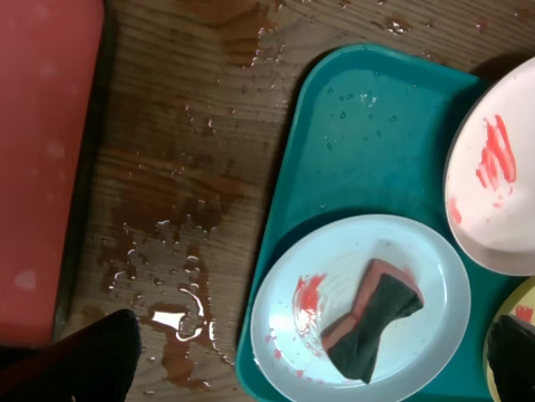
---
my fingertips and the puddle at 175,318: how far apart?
About 23.3 centimetres from the puddle at 175,318.
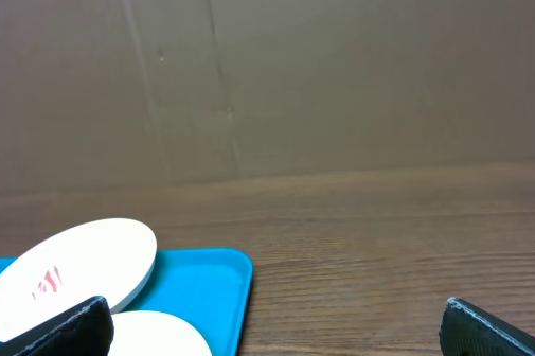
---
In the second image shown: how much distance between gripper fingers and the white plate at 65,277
41.3 centimetres.
